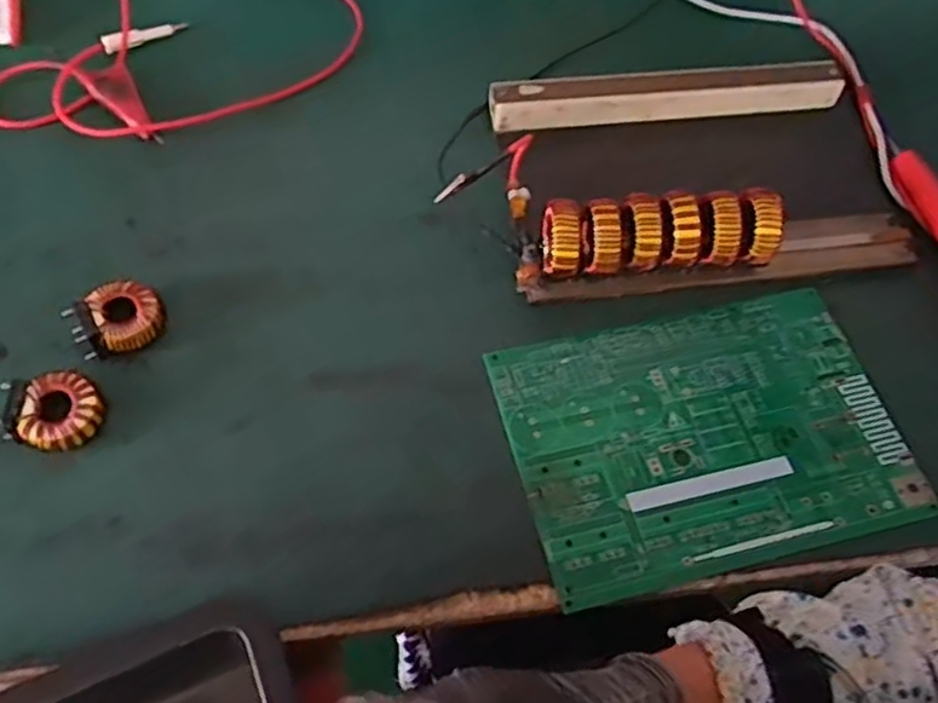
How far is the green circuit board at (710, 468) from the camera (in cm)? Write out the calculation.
Edges: (522, 488), (878, 393)
Real size: about 24.4 cm
Size in the image = sqrt((878 - 522)^2 + (488 - 393)^2) = 368 px
Focal length: about 780 px
Distance = focal length * real size / size in the image = 780 * 24.4 / 368 = 51.7 cm
